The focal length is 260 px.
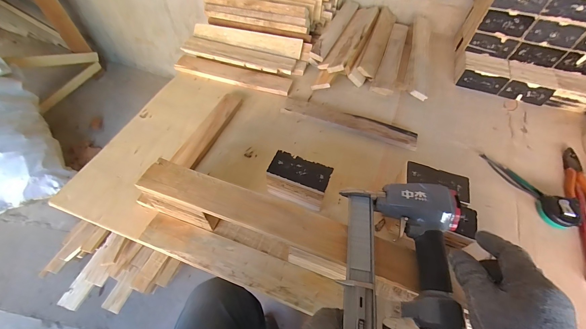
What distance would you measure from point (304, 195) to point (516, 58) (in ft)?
2.454

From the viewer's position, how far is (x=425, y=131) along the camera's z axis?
66.5 cm

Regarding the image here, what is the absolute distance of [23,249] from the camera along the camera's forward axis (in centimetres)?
107.9

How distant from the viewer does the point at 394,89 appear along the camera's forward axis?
74.1 cm

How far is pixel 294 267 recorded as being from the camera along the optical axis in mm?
452

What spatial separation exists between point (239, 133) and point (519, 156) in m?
0.687

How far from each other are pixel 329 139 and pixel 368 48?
0.356m

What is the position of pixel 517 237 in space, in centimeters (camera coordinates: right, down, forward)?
(45.8, 14.9, 52.6)

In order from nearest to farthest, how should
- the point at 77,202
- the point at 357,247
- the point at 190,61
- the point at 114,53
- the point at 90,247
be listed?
the point at 357,247 < the point at 77,202 < the point at 190,61 < the point at 90,247 < the point at 114,53

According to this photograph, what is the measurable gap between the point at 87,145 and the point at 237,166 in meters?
1.351

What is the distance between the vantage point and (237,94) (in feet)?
2.310

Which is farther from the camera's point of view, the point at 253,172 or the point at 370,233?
the point at 253,172

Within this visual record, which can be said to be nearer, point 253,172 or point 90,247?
point 253,172

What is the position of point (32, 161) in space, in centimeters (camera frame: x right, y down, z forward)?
(-112.7, -1.4, 111.8)

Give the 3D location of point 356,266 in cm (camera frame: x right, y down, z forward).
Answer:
(8.6, 13.8, 34.9)

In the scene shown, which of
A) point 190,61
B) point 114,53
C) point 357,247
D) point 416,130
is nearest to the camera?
point 357,247

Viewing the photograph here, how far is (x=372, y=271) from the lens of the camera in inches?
13.58

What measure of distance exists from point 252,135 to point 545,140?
0.750 m

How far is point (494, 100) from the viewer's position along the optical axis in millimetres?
737

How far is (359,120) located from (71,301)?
1.045 metres

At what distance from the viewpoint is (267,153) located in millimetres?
606

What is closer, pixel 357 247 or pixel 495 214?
pixel 357 247

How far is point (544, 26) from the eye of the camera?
66.1cm
